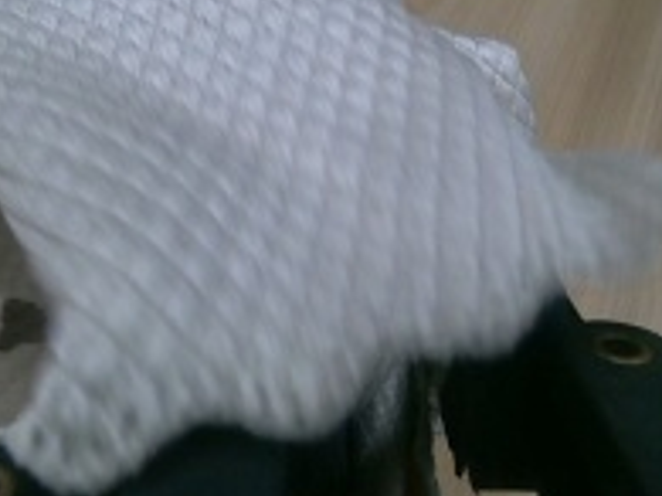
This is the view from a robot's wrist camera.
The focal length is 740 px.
> How far back from the lens is pixel <123, 62>? No need to be exact.
3 inches
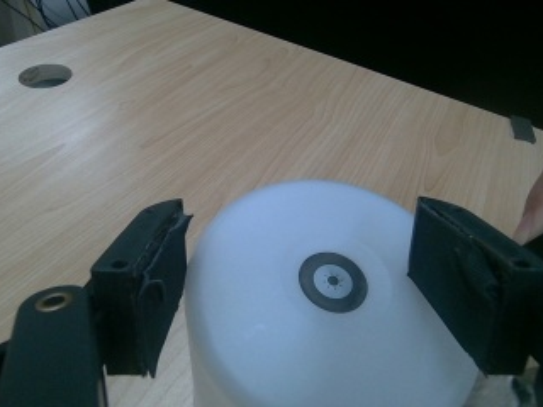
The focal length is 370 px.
> How far back from the lens is pixel <72, 170>?
[a] 4 inches
[b] 6 inches
[c] 19 inches
[d] 11 inches
[d] 11 inches
